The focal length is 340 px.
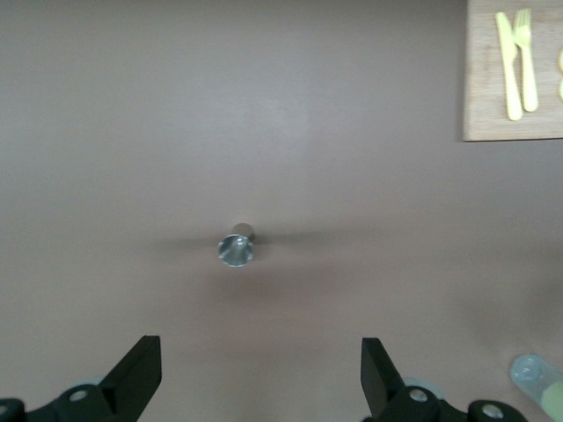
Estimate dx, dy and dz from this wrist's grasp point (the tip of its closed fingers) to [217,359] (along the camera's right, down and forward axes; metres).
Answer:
(-0.115, 0.208, 0.470)

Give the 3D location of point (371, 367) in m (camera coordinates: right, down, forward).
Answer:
(0.035, 0.061, 0.136)

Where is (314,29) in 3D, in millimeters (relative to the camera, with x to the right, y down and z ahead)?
(48, -300, 548)

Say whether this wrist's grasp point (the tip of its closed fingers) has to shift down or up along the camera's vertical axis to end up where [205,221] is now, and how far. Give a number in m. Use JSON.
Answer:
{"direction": "up", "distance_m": 0.050}

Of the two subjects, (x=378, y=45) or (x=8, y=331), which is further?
(x=8, y=331)

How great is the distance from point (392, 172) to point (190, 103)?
362 mm

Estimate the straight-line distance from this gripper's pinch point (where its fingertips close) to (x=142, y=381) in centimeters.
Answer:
5.5

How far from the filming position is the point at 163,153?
570 millimetres

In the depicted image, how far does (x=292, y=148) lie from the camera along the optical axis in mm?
578

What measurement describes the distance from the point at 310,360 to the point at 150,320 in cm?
30.6

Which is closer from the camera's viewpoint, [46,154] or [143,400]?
[143,400]

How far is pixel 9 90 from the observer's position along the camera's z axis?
21.34 inches

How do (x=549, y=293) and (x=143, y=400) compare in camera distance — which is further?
(x=549, y=293)

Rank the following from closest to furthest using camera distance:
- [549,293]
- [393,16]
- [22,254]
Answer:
[393,16], [22,254], [549,293]

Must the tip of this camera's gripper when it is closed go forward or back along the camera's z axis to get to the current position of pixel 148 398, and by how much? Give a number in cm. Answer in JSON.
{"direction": "back", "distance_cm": 2.7}

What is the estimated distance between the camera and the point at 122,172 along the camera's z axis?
0.572 meters

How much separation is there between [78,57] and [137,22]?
0.110 meters

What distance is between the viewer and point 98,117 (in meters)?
0.555

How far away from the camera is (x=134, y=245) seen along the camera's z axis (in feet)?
1.945

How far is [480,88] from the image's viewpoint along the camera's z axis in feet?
1.830

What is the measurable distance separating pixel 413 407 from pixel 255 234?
510 mm

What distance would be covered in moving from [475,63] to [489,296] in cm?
41.7

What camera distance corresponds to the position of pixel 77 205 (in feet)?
1.893

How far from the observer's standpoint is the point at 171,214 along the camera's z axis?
587 millimetres

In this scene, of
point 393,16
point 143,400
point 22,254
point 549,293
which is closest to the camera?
point 143,400

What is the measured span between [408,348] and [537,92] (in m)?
0.500

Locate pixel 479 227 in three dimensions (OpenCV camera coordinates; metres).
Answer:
(0.355, 0.023, 0.615)
